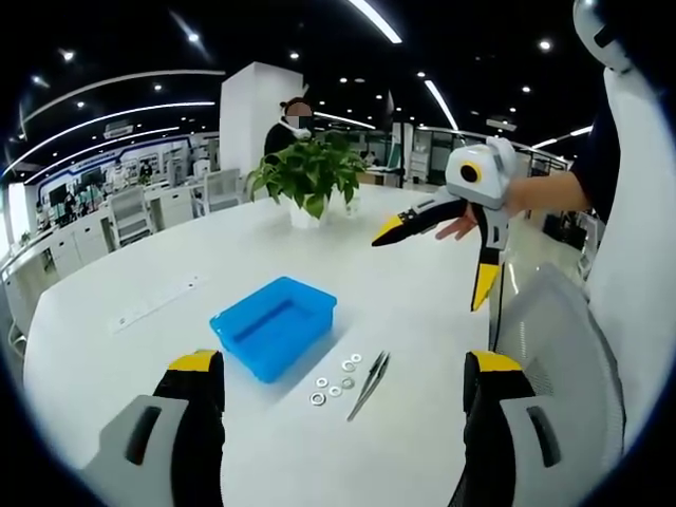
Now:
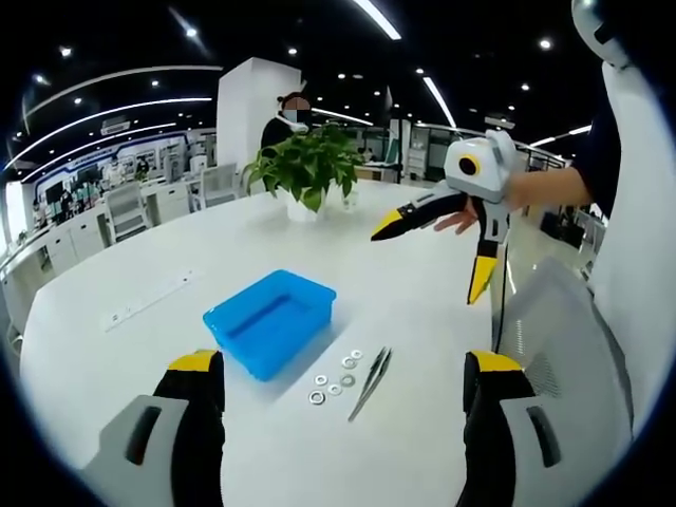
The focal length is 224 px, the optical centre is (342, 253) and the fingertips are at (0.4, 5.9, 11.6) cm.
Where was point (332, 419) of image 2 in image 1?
[332, 420]
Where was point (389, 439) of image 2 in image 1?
[386, 439]
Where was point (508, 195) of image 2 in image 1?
[508, 202]
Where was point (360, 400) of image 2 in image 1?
[358, 402]
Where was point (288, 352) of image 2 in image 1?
[291, 356]
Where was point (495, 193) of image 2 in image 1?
[496, 200]
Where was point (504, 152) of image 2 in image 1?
[505, 159]
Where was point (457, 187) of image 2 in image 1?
[458, 194]
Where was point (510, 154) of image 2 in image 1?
[511, 161]
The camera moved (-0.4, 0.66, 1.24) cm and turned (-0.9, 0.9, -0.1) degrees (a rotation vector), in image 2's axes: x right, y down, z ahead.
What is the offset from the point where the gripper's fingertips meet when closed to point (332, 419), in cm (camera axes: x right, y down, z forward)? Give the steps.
Match in image 1: (332, 420)
Lens distortion: too large to triangulate
Estimated depth ≈ 19.4 cm
Right of the camera ≈ -1.1 cm
Down from the camera ≈ 18.1 cm
From the fingertips = (right, down, depth) - fingertips = (-1.1, 18.1, 19.4) - (0.4, 5.9, 11.6) = (-1.5, 12.2, 7.8) cm
Between the fingers? no
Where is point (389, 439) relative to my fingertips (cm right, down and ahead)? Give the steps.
Match in image 1: (386, 439)
Lens distortion: too large to triangulate
Estimated depth ≈ 16.9 cm
Right of the camera ≈ 4.9 cm
Down from the camera ≈ 19.4 cm
From the fingertips = (right, down, depth) - fingertips = (4.9, 19.4, 16.9) - (0.4, 5.9, 11.6) = (4.5, 13.5, 5.3) cm
Between the fingers? no
